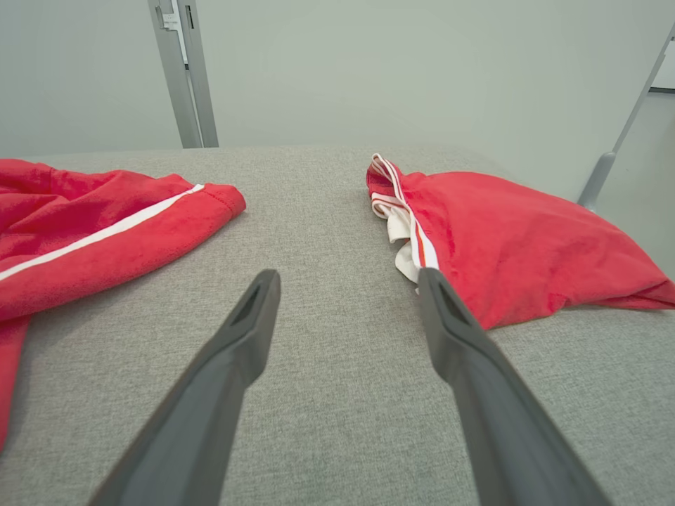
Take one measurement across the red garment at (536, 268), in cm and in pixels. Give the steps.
True size ≈ 22.2 cm
Edge pixels: (377, 215), (659, 309)
Size in the image = sqrt((659 - 377)^2 + (309 - 215)^2) = 297 px
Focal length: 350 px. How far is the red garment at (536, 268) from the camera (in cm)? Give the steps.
Distance = focal length * true size / size in the image = 350 * 22.2 / 297 = 26.2 cm
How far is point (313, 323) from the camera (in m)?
0.213
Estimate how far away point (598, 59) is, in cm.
71.6
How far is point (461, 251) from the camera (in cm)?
23.0
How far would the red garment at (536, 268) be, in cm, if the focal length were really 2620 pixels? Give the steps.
Distance = focal length * true size / size in the image = 2620 * 22.2 / 297 = 195.8 cm
